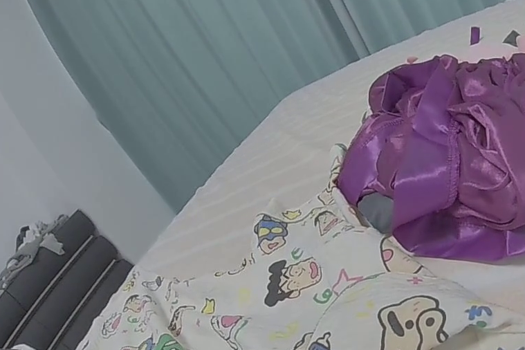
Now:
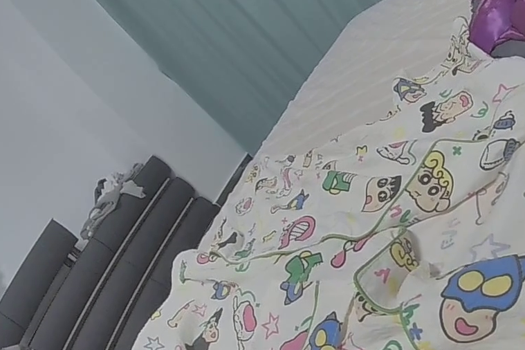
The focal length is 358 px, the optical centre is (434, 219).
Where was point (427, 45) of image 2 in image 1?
[320, 160]
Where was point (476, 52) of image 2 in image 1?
[340, 202]
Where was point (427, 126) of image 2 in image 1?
[270, 297]
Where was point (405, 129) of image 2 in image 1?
[250, 291]
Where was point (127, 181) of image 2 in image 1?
[49, 234]
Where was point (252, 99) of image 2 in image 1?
[186, 162]
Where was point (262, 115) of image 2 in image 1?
[195, 180]
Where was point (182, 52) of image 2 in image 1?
[121, 104]
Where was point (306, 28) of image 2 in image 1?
[245, 97]
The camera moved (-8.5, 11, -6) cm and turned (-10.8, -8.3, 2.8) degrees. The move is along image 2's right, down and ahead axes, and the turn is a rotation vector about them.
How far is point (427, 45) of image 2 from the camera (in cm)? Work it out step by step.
Match in image 1: (320, 160)
Lens distortion: too large to triangulate
Depth by eye ≈ 54.8 cm
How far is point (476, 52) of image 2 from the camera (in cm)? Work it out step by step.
Match in image 1: (340, 202)
Lens distortion: too large to triangulate
Depth by eye ≈ 35.7 cm
